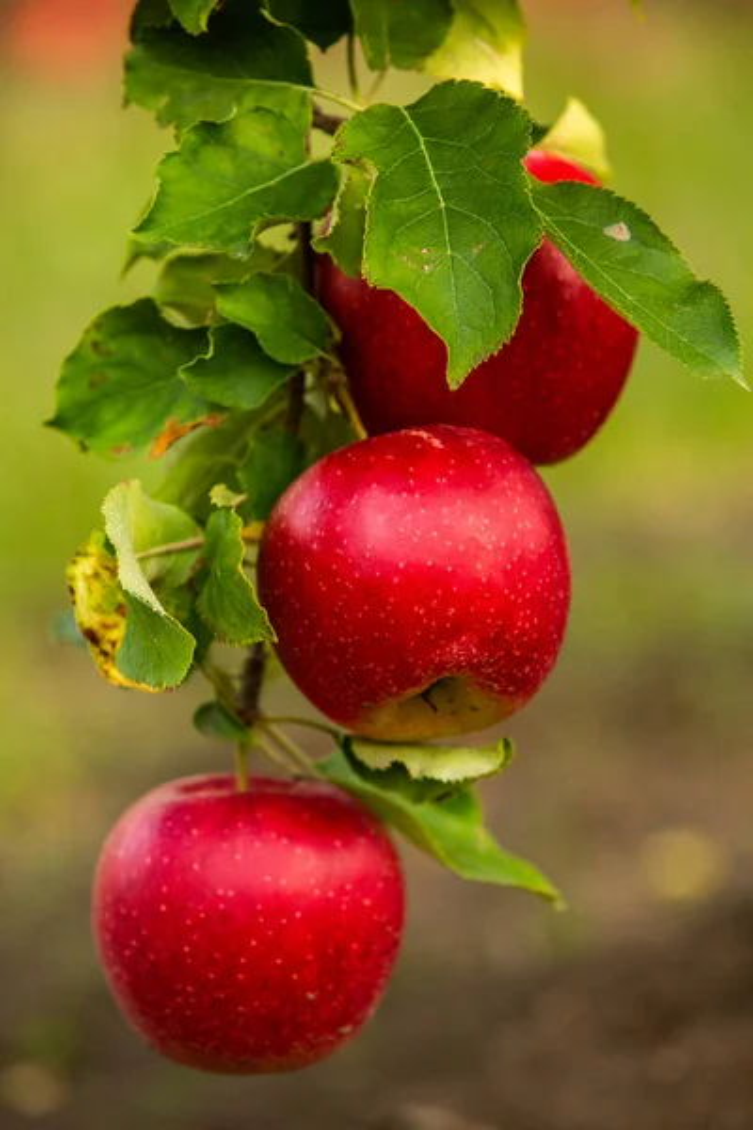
Operator: Can you tell whether the red apple at (511, 381) is broader than 0.1 m? Return a boolean.
Robot: false
Operator: Longest visible extent of the cluster of apples at (381, 658) in metres?
Robot: Best guess, 0.247 m.
Operator: Estimate how far from the lens the green leaf at (450, 211) is. Report lengths in metres.
Robot: The camera is 0.650 m from the green leaf at (450, 211).
